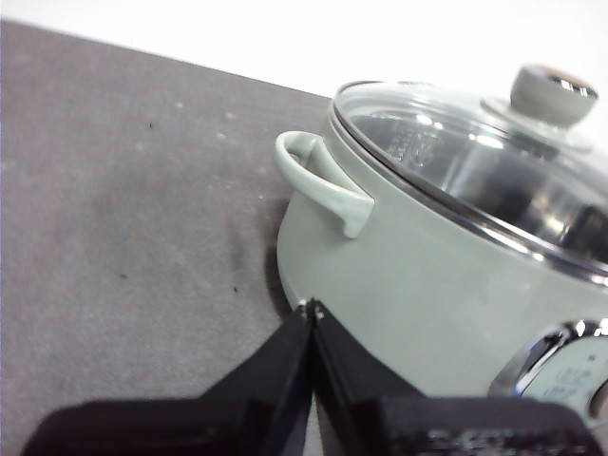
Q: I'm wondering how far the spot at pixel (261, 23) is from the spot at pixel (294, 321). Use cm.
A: 70.3 cm.
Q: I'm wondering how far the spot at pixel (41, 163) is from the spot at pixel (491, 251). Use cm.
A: 35.1 cm.
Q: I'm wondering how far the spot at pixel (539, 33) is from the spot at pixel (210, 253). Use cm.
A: 78.9 cm.
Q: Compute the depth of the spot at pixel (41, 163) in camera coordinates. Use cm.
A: 35.7 cm.
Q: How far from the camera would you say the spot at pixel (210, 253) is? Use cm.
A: 33.0 cm.
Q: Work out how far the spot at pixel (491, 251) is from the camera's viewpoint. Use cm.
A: 18.7 cm.
